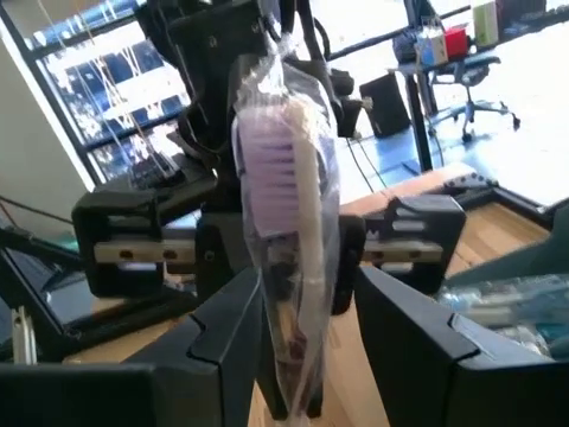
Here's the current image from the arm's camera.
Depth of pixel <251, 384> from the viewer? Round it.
9 centimeters from the camera.
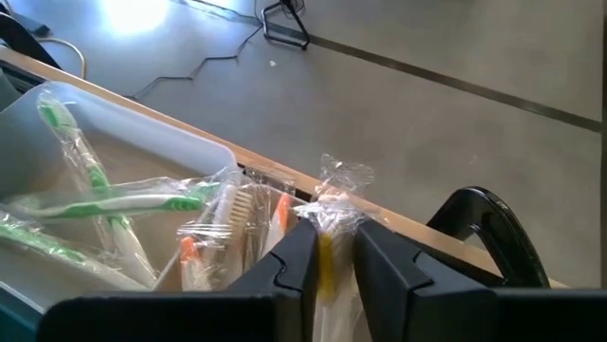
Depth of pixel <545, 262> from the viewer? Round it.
108 centimeters from the camera.
